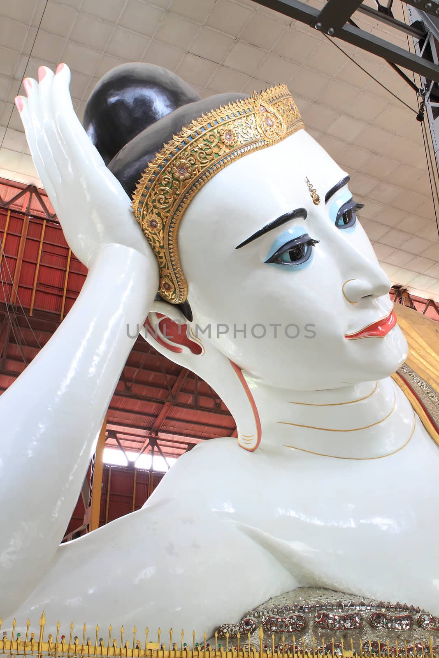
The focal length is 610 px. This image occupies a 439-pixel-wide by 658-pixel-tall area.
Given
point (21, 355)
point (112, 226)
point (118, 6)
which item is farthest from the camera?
point (21, 355)

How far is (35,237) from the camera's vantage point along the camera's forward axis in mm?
14398

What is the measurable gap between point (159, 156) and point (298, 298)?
856 mm

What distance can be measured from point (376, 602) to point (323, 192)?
66.5 inches

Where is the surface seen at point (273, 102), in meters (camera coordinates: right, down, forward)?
(0.26, -1.07, 2.90)

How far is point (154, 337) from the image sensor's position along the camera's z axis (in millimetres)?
3014

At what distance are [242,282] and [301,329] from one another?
31cm

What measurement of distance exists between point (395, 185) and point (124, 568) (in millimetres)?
12141

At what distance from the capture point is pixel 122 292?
7.99ft

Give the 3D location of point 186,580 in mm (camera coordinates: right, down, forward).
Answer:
(-123, 955, 2324)

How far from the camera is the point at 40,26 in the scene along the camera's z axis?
956 cm

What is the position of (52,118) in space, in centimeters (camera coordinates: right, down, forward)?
(-74, -94, 273)

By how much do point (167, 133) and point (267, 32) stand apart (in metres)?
8.09

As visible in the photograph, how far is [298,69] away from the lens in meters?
10.4

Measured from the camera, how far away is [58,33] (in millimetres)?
9703

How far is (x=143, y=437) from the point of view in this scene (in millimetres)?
18203

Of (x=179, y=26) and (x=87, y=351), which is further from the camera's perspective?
(x=179, y=26)

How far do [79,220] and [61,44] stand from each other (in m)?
8.56

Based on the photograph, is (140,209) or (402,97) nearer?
(140,209)

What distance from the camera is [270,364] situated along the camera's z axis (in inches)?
105

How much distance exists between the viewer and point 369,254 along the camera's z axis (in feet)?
8.89

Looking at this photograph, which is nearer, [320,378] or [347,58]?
[320,378]

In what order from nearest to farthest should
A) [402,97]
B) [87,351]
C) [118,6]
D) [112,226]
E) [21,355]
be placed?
[87,351] < [112,226] < [118,6] < [402,97] < [21,355]
